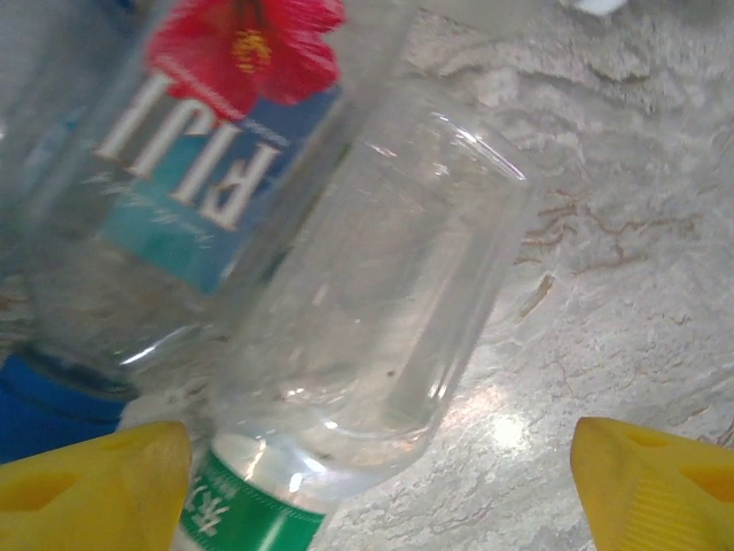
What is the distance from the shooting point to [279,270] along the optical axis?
11.6cm

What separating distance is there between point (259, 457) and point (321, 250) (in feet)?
0.174

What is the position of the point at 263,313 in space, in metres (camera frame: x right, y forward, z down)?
(-0.028, 0.113, 0.009)

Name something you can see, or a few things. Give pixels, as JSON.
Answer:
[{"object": "clear bottle", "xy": [379, 300]}]

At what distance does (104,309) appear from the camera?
10.2 centimetres

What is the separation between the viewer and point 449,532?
177 mm

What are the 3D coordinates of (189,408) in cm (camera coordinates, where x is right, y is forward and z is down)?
(-6.1, 14.9, 4.4)

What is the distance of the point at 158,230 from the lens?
9.8 centimetres

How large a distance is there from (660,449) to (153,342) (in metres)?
0.109

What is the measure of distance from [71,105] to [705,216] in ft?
0.937

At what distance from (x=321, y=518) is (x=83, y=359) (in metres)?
0.071

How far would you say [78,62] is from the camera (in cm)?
14.2

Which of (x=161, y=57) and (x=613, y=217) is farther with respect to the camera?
(x=613, y=217)

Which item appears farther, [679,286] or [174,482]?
[679,286]

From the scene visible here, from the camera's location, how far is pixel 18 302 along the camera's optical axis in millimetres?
134

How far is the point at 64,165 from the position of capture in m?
0.095

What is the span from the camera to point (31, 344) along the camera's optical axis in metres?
0.107

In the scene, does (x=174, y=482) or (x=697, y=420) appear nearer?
(x=174, y=482)
